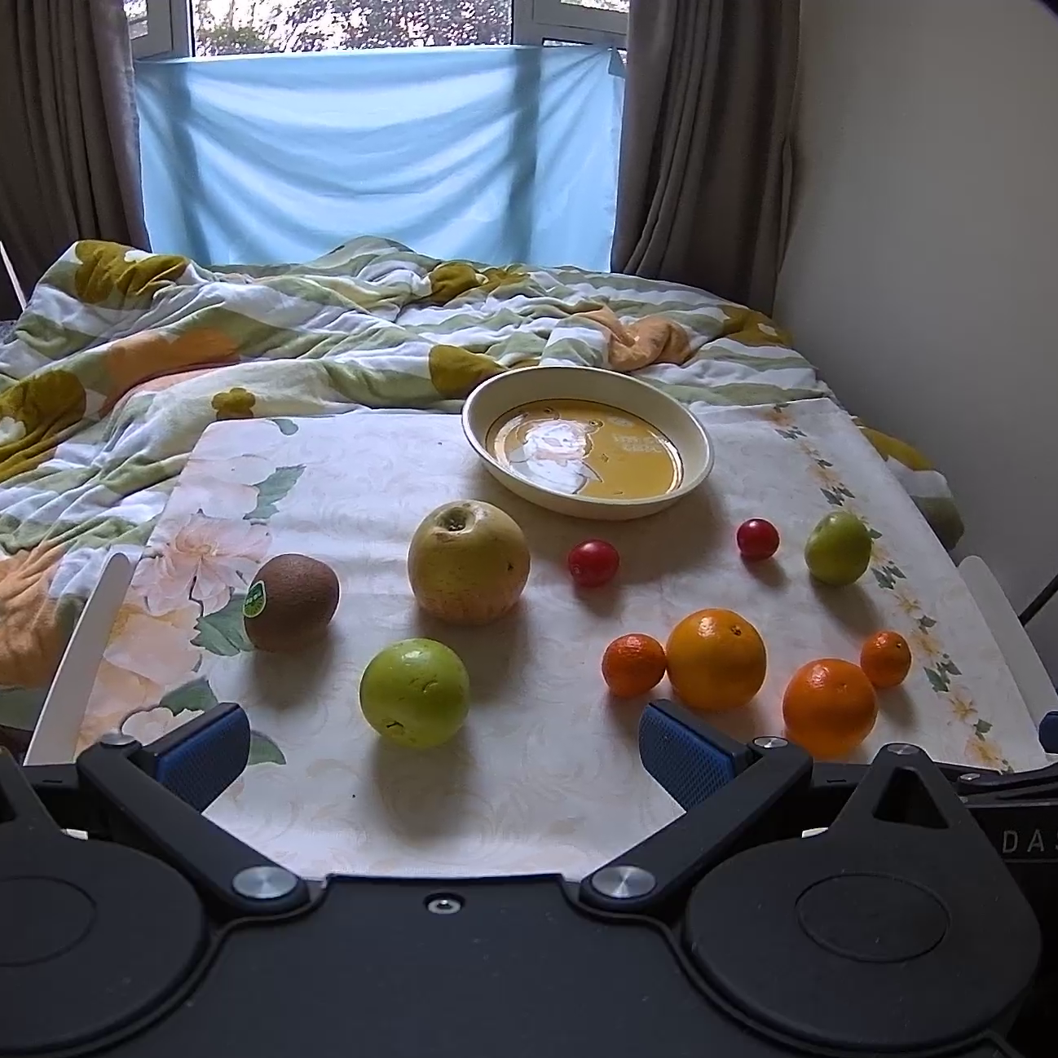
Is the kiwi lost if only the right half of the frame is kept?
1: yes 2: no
1
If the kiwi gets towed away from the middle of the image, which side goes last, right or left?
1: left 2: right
2
